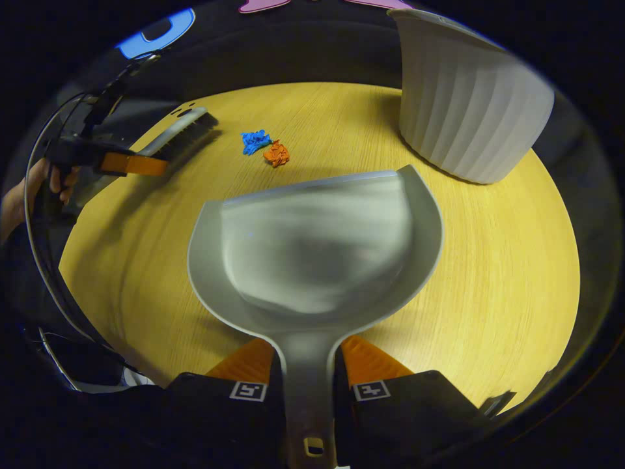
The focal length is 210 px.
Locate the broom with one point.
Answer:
(185, 130)

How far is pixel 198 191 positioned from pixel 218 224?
10.0 centimetres

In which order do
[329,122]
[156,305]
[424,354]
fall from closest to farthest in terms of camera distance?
[424,354]
[156,305]
[329,122]

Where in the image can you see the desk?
(508, 280)

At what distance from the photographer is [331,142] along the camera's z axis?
26.2 cm

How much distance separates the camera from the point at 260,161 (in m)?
0.258

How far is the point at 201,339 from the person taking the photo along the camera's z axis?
0.532ft

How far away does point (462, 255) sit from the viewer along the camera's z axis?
0.171m

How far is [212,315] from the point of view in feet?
0.566

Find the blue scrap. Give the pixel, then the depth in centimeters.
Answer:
(255, 140), 25.8 centimeters

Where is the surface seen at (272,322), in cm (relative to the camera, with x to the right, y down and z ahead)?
(-2.9, 7.4, 13.9)

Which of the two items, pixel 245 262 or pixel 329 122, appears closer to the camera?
pixel 245 262

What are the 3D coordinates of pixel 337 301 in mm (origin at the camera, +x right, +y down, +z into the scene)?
(20, 59, 154)

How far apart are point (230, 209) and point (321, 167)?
121 mm

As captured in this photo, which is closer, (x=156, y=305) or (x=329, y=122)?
(x=156, y=305)

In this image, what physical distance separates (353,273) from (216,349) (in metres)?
0.155

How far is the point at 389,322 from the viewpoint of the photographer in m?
0.154

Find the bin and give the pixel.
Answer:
(467,117)

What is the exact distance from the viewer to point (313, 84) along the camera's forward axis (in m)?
0.371

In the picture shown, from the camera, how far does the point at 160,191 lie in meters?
0.263

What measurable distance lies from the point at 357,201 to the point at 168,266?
224mm
